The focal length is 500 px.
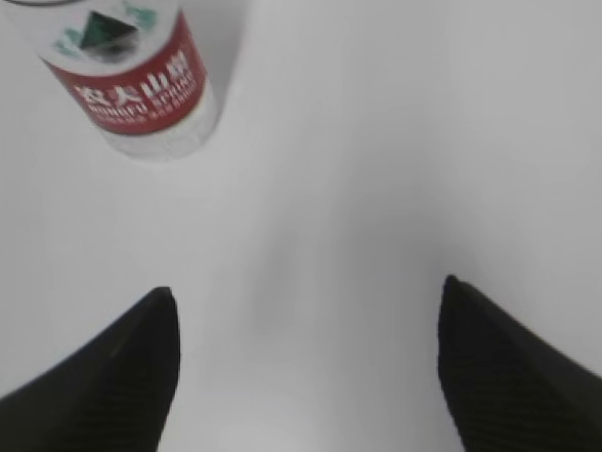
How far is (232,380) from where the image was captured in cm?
24.1

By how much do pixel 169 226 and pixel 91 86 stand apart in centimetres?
8.4

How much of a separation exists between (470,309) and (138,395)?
2.60 inches

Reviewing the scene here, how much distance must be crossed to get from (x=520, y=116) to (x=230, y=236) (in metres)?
0.17

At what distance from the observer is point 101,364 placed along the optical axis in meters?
0.09

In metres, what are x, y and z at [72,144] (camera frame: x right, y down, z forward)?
(-0.128, -0.046, 0.285)

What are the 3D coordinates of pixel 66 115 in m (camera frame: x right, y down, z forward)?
(-0.134, -0.063, 0.291)

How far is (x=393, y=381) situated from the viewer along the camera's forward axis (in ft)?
0.78

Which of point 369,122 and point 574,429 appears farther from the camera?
point 369,122

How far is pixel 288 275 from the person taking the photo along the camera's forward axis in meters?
0.26

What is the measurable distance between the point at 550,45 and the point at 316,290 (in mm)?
199

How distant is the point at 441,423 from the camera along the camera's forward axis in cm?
23.1

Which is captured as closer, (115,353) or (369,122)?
(115,353)

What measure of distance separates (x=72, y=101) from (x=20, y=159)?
4.3cm

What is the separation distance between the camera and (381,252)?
0.838ft

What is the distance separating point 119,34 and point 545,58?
23.3cm

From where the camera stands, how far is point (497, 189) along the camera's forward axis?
263 millimetres

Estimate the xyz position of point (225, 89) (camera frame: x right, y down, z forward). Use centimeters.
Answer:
(-4.4, -7.9, 29.1)

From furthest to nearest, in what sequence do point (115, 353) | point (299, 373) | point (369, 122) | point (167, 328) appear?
point (369, 122), point (299, 373), point (167, 328), point (115, 353)

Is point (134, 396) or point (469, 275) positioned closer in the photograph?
point (134, 396)

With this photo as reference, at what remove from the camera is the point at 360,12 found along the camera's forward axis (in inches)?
11.98

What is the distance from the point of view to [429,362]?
0.24m

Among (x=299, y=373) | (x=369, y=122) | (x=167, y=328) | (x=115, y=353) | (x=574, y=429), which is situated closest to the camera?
(x=574, y=429)
